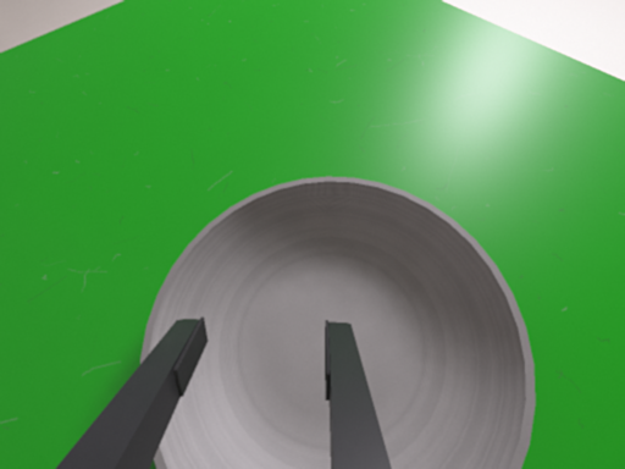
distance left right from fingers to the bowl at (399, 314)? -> Something like 2.1 in to the right.
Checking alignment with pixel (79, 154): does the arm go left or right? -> Hmm, left.
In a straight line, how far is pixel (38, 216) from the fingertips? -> It's 7.7 in.
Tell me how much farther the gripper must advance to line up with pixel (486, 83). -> Approx. 7.4 in.
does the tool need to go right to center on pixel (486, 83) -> yes
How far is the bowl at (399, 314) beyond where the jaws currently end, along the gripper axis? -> Approximately 2.1 in.
